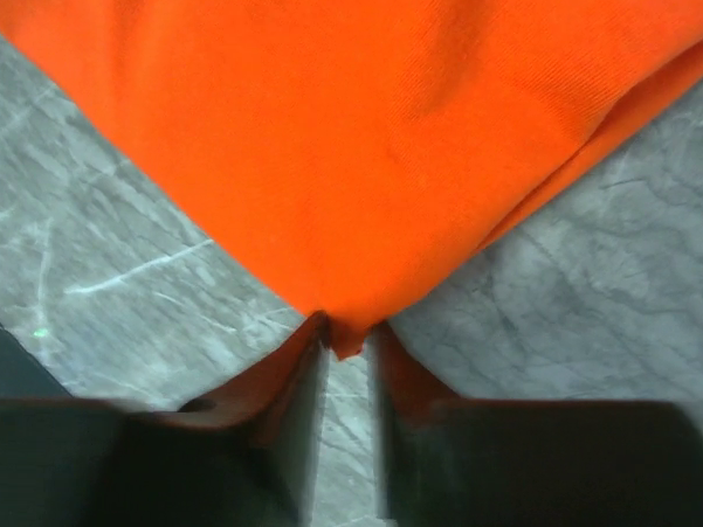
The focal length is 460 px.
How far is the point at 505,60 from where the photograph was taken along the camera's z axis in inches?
3.38

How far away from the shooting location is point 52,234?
22.8 cm

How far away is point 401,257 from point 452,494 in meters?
0.09

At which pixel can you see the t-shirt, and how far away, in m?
[355, 139], 0.112 m

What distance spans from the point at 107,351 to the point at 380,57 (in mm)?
237

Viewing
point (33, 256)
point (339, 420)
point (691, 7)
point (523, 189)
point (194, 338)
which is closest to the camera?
point (691, 7)

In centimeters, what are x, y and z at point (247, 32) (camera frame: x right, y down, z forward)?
(-2.5, -5.5, 10.9)

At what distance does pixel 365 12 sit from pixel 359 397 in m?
0.13

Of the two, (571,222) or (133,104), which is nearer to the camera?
(571,222)

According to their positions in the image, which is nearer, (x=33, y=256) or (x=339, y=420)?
(x=339, y=420)

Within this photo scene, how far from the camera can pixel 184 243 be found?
0.18 meters

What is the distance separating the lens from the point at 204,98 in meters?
0.12

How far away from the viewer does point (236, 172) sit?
13.2 cm

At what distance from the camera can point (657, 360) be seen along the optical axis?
116 mm

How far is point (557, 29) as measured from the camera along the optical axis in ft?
0.26

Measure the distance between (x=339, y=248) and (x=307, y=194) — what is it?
17 mm

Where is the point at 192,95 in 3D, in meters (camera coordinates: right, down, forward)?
(-0.043, -0.045, 0.124)

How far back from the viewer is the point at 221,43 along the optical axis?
0.372ft
